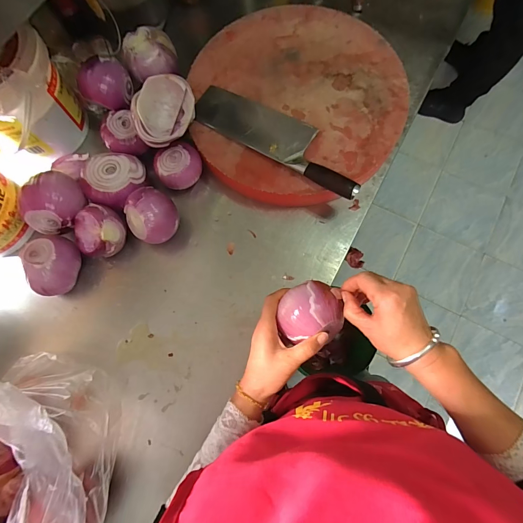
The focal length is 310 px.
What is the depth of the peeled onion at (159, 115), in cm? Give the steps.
Endpoints: (162, 74), (162, 147)
Real size ≈ 12.5 cm
Apparent size = 147 − 74 = 73 px
Distance = focal length × real size ÷ apparent size = 310 × 12.5 ÷ 73 = 53.1 cm
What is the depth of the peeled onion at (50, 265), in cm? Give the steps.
Endpoints: (18, 256), (81, 256)
Real size ≈ 10.7 cm
Apparent size = 81 − 18 = 63 px
Distance = focal length × real size ÷ apparent size = 310 × 10.7 ÷ 63 = 52.7 cm
